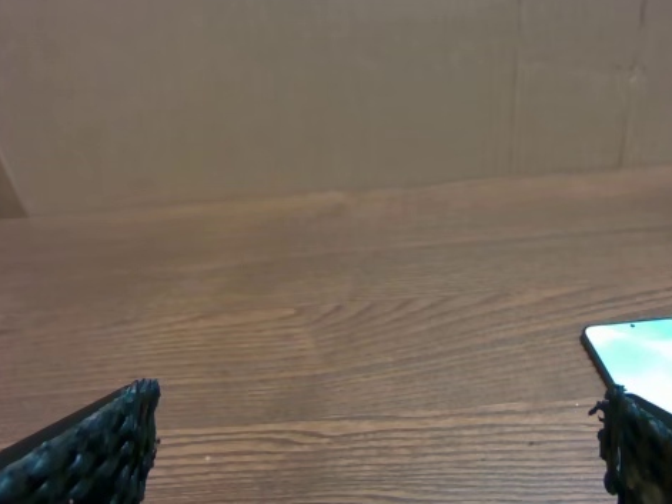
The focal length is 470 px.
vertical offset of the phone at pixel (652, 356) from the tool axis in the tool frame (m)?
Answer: 0.129 metres down
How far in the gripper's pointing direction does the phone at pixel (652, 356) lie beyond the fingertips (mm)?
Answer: approximately 176 millimetres
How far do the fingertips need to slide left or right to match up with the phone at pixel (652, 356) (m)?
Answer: 0.180 metres right
